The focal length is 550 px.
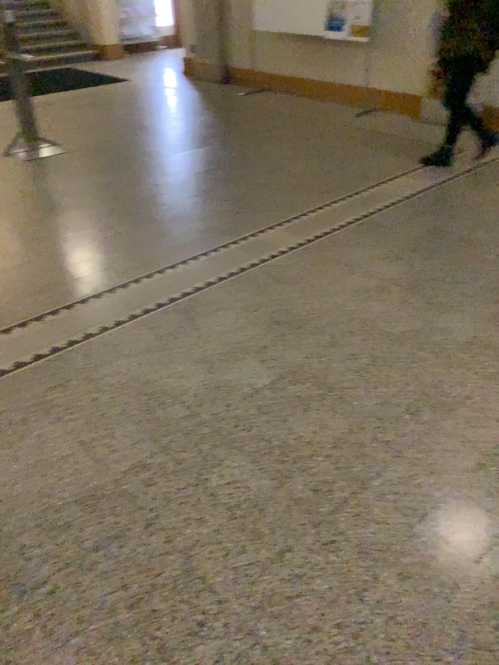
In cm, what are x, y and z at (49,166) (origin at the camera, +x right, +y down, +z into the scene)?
(-176, -141, 486)

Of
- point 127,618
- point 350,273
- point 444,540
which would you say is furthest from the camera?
point 350,273

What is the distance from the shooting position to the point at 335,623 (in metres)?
1.44

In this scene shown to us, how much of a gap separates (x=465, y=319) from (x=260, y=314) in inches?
39.4

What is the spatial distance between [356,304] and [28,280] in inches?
72.0

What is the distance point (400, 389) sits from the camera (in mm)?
2232

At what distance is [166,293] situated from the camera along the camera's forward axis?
2957mm

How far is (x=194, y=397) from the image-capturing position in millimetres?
2227

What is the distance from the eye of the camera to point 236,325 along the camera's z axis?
268 centimetres

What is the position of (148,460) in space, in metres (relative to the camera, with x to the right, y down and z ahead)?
(-0.35, 0.47, 1.94)

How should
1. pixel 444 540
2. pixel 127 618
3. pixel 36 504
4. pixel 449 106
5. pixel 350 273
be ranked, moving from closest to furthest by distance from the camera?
pixel 127 618 < pixel 444 540 < pixel 36 504 < pixel 350 273 < pixel 449 106

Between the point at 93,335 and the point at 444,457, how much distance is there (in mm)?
1645

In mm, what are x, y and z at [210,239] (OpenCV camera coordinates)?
(-243, -555, 3531)

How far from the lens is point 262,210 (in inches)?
155

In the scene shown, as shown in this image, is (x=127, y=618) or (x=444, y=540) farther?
(x=444, y=540)

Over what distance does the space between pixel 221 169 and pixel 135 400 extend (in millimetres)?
2997

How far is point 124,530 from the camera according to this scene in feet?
5.56

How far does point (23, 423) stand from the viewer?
212 centimetres

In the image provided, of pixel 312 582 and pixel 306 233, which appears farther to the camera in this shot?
pixel 306 233

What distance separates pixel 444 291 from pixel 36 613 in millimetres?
2358

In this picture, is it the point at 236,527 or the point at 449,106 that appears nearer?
the point at 236,527

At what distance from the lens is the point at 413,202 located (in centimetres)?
399

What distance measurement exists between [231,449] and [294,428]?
0.25 meters
